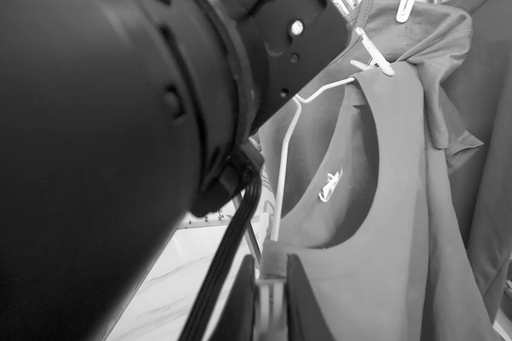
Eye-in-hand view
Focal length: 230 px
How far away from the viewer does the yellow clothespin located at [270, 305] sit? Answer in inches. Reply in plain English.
Roughly 3.3 inches.
